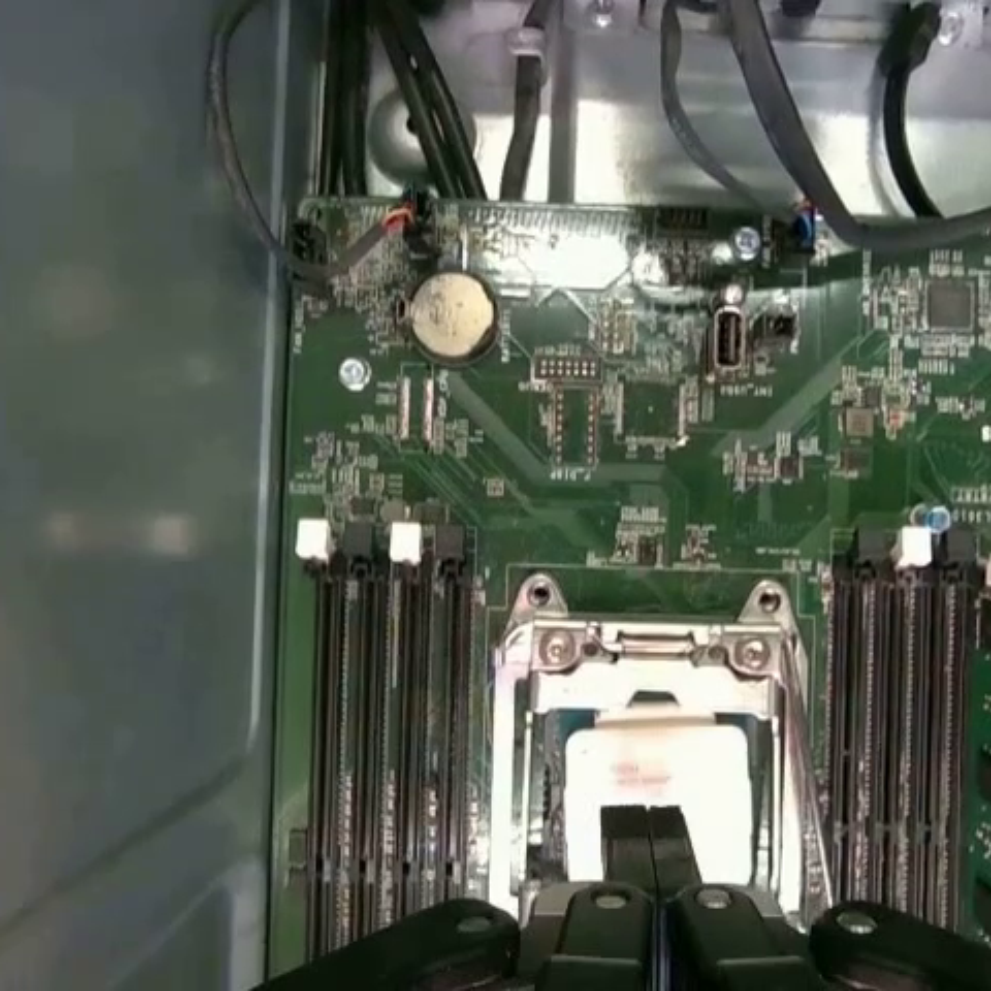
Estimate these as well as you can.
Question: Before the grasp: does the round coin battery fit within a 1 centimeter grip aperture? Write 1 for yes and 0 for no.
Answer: 0

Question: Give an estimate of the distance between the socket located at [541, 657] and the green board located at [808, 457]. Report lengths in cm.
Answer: 8.1

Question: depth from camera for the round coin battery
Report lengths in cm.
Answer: 19.4

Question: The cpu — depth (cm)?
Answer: 19.0

